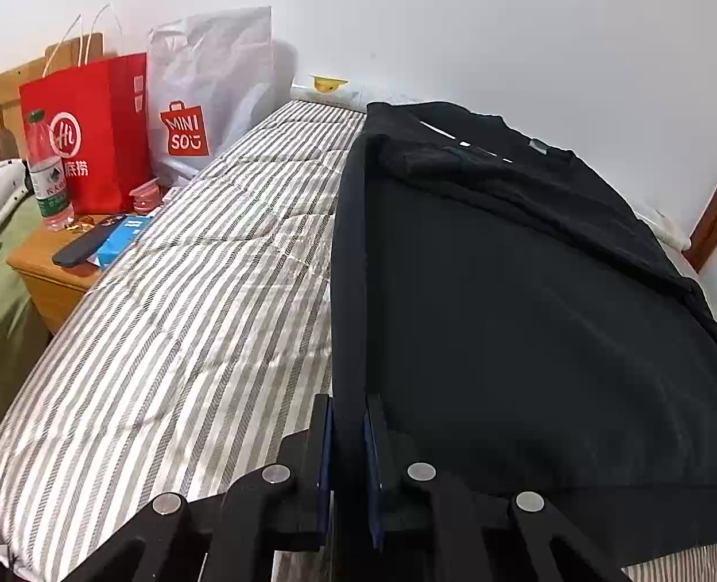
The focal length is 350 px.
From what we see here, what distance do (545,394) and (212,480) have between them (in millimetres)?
181

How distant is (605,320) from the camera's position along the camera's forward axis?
0.787ft

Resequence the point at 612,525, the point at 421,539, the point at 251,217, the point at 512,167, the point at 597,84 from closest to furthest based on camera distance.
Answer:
1. the point at 421,539
2. the point at 612,525
3. the point at 251,217
4. the point at 512,167
5. the point at 597,84

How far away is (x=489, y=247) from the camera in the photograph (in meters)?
0.28

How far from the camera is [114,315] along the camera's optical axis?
0.16m

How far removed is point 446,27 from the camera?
45.2 centimetres

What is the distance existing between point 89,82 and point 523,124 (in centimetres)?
71.2

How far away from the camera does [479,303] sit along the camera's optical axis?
8.84 inches

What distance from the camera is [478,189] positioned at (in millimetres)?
336

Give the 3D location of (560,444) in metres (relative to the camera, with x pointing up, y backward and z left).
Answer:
(-0.083, -0.159, -0.113)

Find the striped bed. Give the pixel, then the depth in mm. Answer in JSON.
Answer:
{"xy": [190, 328], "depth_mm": 171}

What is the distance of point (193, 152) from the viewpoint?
495 mm

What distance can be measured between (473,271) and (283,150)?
0.24 meters

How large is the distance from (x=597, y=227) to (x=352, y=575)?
41.8 cm

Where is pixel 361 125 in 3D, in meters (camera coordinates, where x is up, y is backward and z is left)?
(0.236, -0.467, -0.006)

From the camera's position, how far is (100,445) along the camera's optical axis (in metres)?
0.11

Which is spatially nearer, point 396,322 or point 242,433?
point 242,433

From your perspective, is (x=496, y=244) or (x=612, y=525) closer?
(x=612, y=525)
